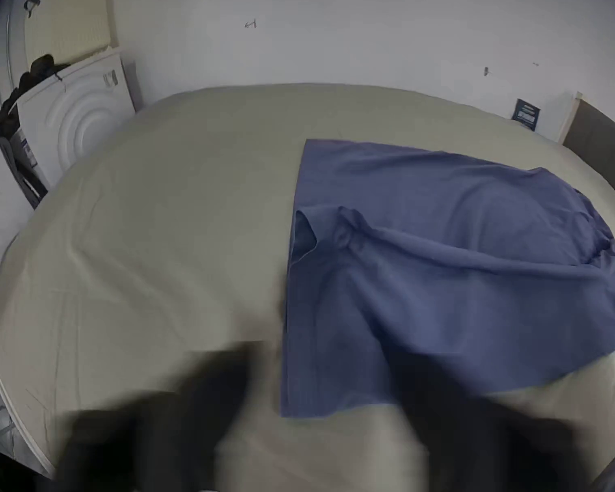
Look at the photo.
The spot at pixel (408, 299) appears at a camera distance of 6.6 inches.
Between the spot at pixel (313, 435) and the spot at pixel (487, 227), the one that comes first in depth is the spot at pixel (313, 435).
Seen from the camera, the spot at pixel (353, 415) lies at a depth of 4.8 inches.
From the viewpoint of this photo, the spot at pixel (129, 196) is 11.3 inches away.
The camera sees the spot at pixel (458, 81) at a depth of 26.1 inches.
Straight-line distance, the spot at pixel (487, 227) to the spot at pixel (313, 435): 10.9 inches.
